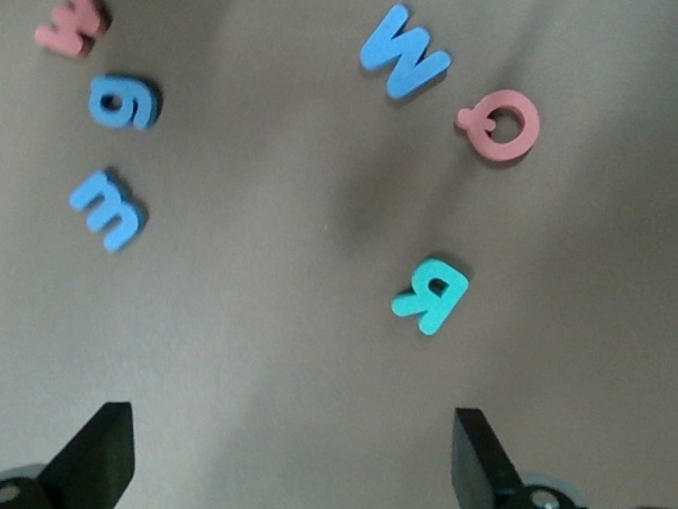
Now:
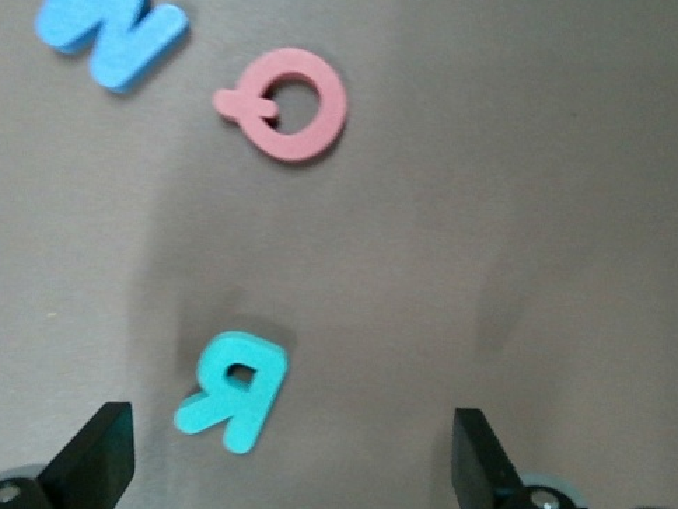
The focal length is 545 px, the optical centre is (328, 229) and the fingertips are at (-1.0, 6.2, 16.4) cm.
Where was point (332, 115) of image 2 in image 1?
[528, 137]
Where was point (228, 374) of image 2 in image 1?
[430, 284]
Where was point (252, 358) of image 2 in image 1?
[447, 277]
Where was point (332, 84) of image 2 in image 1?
[533, 117]
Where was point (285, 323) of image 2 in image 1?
[469, 261]
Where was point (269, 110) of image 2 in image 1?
[490, 125]
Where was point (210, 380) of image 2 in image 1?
[418, 285]
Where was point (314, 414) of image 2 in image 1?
[476, 322]
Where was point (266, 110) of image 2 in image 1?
[488, 125]
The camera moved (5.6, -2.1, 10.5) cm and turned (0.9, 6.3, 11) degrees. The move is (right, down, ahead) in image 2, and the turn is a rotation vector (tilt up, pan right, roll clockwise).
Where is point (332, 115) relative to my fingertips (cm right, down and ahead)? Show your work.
In image 1: (528, 137)
Lens distortion: small
Without the rotation = (528, 137) rotated by (-0.9, -6.3, -11) degrees = (443, 119)
Shift in x = 443 - 332 = 111 px
Pixels from centre = 443 - 328 = 115 px
Depth = (focal length * move right - pixels from centre * move ahead) / shift = (545 * 5.6 - 115 * 10.5) / 111 = (3052 - 1207.5) / 111 = 1844.5 / 111 = 16.6 cm
Right of the camera = (x - centre x) * depth / focal length = (332 - 328) * 16.6 / 545 = 0.1 cm
Down from the camera = (y - centre y) * depth / focal length = (115 - 229) * 16.6 / 545 = -3.5 cm
Offset = (right, down, depth) - fingertips = (0.1, -3.5, 16.6) - (-1.0, 6.2, 16.4) = (1.1, -9.7, 0.2) cm
Would the fingertips close on that exact spot? no
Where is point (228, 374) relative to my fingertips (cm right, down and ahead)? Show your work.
In image 1: (430, 284)
Lens distortion: small
Without the rotation = (430, 284) rotated by (-0.9, -6.3, -11) degrees = (379, 277)
Shift in x = 379 - 228 = 151 px
Pixels from centre = 379 - 328 = 51 px
Depth = (focal length * move right - pixels from centre * move ahead) / shift = (545 * 5.6 - 51 * 10.5) / 151 = (3052 - 535.5) / 151 = 2516.5 / 151 = 16.7 cm
Right of the camera = (x - centre x) * depth / focal length = (228 - 328) * 16.7 / 545 = -3.1 cm
Down from the camera = (y - centre y) * depth / focal length = (374 - 229) * 16.7 / 545 = 4.4 cm
Offset = (right, down, depth) - fingertips = (-3.1, 4.4, 16.7) - (-1.0, 6.2, 16.4) = (-2.1, -1.8, 0.3) cm
Would the fingertips close on that exact spot? maybe
